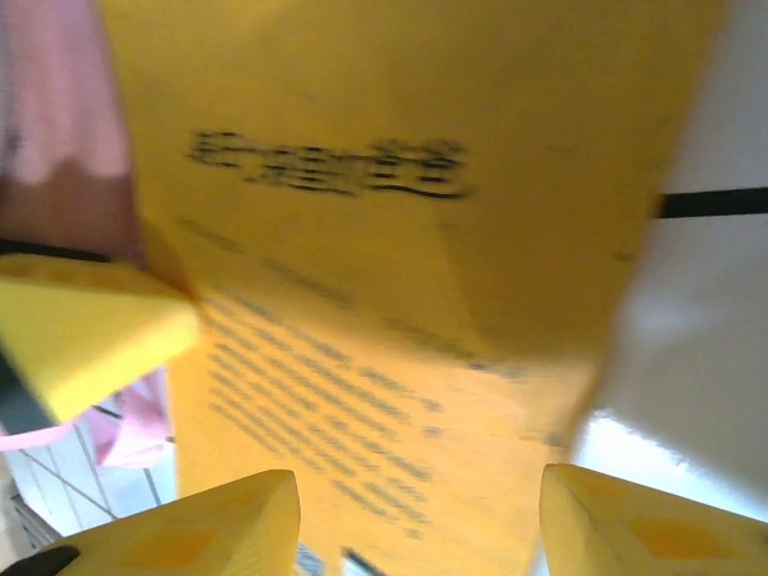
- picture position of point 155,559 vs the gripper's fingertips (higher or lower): lower
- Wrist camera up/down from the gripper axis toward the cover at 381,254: up
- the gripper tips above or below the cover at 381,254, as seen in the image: below
